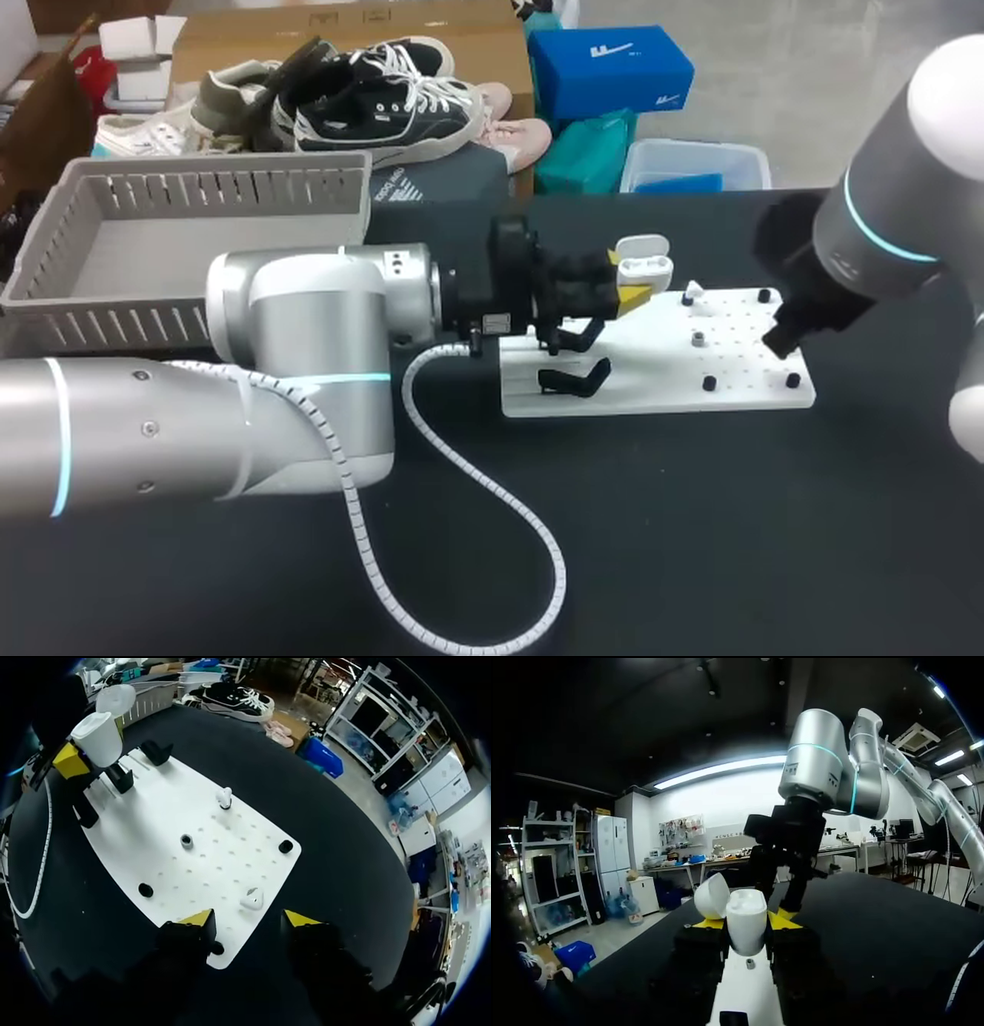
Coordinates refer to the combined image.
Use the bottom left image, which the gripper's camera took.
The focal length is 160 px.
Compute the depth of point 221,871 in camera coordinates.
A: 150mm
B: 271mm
A
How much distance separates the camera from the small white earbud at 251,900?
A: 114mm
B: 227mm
A
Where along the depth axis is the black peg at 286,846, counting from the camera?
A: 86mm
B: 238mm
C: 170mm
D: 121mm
C
